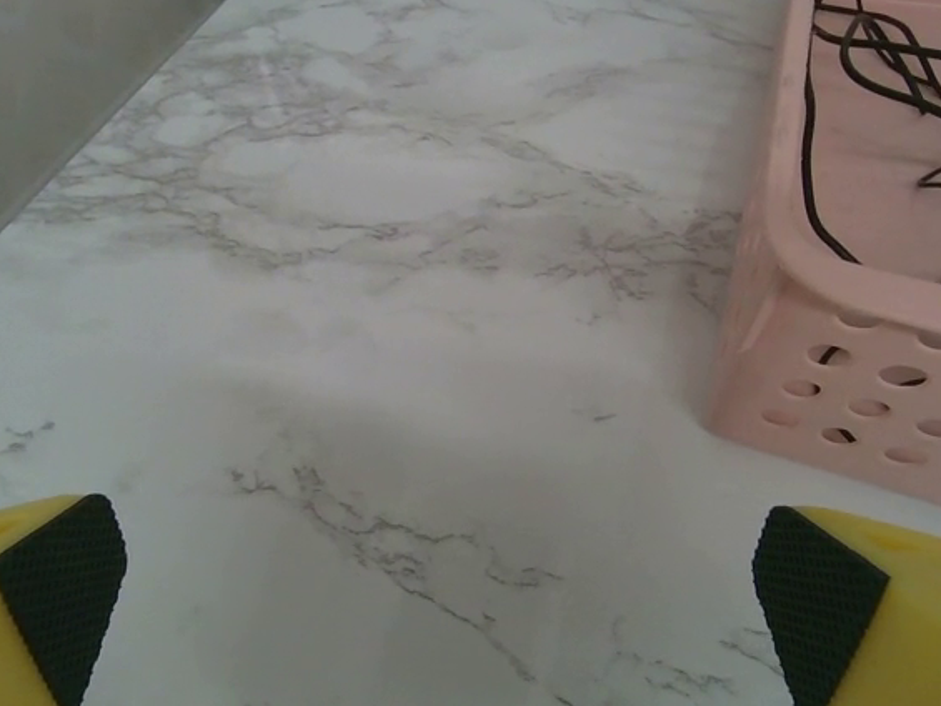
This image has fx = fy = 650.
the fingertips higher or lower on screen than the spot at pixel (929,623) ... Higher
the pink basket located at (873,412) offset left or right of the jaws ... Right by 3.9 inches
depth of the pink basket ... 5.9 inches
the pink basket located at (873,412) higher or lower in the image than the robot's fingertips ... Higher
